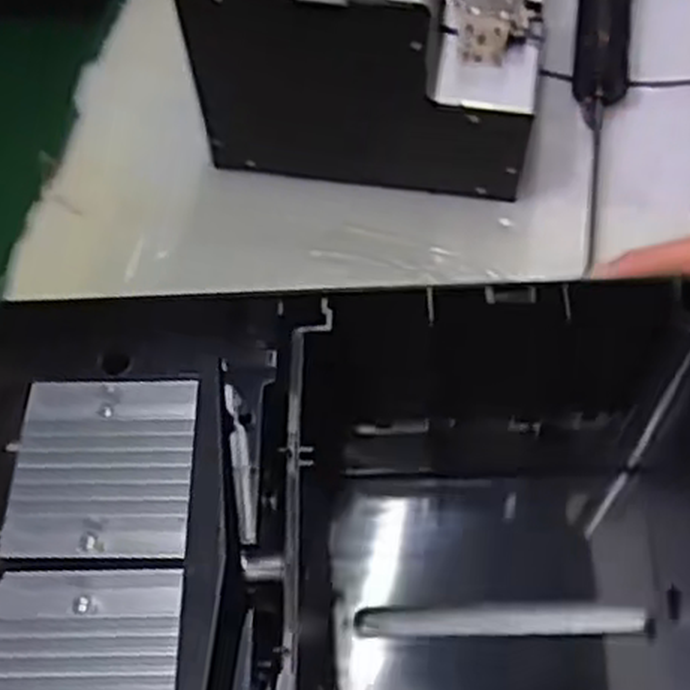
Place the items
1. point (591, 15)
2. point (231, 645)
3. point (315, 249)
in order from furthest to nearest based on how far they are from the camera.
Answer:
point (591, 15), point (315, 249), point (231, 645)

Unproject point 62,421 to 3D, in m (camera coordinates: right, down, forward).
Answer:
(-0.106, 0.028, 0.357)

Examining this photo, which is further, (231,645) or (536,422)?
(536,422)

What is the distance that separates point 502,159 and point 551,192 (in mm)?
44

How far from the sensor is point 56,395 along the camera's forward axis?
0.365 m

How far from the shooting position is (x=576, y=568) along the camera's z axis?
52.7 cm

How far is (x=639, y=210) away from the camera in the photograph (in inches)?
20.58

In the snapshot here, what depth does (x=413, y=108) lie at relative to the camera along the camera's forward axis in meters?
0.483

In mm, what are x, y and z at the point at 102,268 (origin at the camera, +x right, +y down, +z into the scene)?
(-136, -43, 528)

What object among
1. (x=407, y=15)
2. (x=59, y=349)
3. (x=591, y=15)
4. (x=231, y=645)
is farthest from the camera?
(x=591, y=15)

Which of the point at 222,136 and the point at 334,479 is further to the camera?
the point at 222,136

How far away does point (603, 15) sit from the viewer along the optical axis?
1.909ft

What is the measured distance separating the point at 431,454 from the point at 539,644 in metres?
0.096

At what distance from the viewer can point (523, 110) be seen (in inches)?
18.84

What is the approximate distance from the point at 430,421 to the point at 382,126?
0.534 feet

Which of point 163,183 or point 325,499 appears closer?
point 325,499

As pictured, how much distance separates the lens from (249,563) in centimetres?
32.8

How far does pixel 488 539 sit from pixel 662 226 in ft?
0.646

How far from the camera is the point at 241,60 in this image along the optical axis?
0.475m

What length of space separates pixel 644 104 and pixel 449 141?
0.148m

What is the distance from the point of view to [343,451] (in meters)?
0.452

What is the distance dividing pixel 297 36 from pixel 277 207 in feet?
0.392

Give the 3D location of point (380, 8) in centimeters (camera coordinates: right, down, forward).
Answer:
(1.6, -15.5, 42.7)
